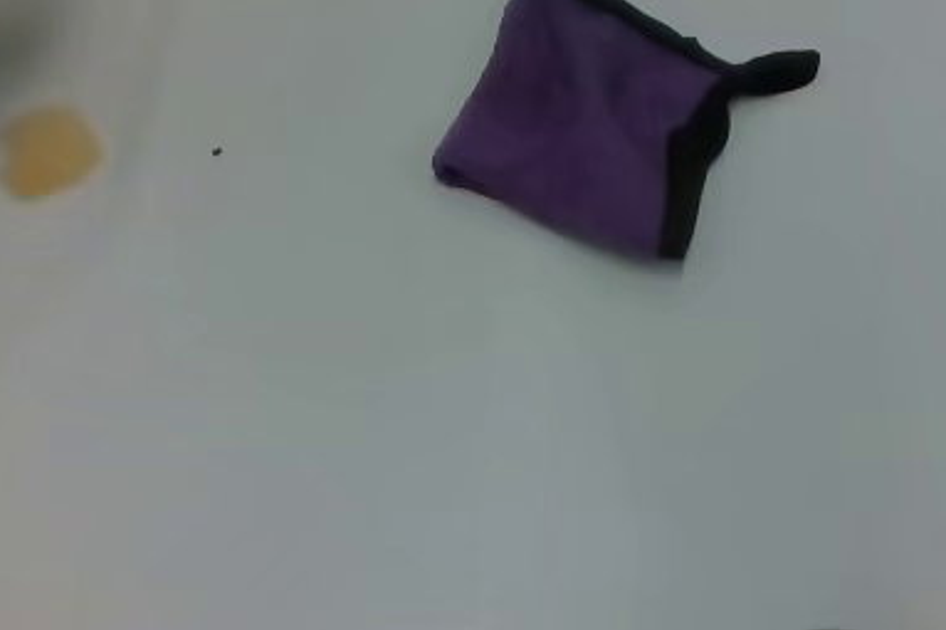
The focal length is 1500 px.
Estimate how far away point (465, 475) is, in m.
0.528
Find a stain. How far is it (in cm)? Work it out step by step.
Position in the image: (53, 149)
Opposite edges: (3, 151), (100, 151)
Span in the image = 100 - 3 = 97 px
Actual span ~ 3.7 cm
Depth = focal length * actual span / span in the image = 1500 * 3.7 / 97 = 57.2 cm
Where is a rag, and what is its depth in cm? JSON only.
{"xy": [589, 139], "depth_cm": 59.4}
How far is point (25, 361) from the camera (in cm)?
54.8
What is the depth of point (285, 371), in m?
0.548
